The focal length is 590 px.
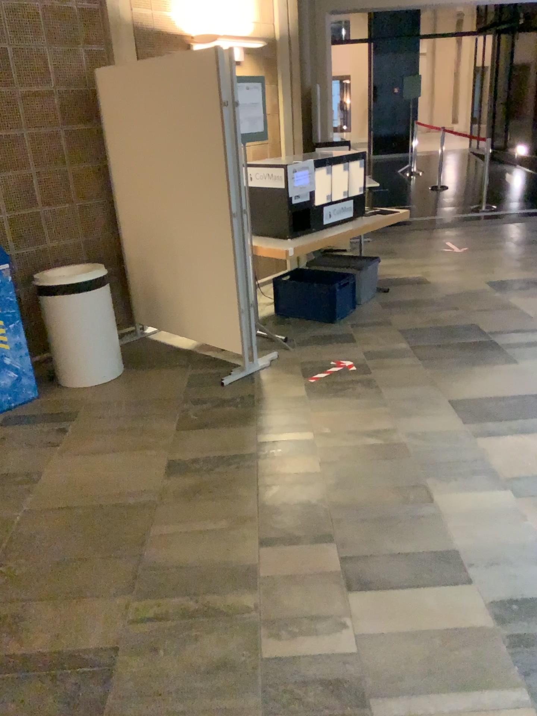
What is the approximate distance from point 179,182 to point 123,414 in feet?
4.86

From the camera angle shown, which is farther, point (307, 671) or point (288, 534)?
point (288, 534)

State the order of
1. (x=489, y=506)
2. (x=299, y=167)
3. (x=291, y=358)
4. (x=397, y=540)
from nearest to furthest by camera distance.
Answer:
(x=397, y=540) < (x=489, y=506) < (x=291, y=358) < (x=299, y=167)

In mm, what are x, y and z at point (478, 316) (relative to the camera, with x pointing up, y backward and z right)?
(267, -4641, 1653)

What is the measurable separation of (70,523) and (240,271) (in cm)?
180

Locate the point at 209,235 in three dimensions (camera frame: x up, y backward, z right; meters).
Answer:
(0.73, -3.74, -0.36)

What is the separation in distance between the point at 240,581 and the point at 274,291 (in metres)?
3.12

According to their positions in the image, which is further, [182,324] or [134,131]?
[182,324]

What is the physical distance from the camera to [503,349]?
399 cm

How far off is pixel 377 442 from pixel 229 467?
0.76 metres

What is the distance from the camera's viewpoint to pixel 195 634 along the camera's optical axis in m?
1.94

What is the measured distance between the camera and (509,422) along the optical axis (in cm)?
310

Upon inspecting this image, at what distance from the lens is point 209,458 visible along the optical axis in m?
2.97

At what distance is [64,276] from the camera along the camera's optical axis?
383 centimetres

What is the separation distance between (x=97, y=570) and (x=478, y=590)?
1388 mm

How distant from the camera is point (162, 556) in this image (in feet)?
7.59

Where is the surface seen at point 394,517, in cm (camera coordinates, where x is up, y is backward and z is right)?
(-69, -243, 52)

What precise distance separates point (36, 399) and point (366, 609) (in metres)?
2.53

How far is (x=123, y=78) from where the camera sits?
385cm

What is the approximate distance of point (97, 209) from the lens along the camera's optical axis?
4406mm

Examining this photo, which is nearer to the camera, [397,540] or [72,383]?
[397,540]

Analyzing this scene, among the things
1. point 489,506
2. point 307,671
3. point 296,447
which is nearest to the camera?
point 307,671

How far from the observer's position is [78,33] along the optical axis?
13.1 feet
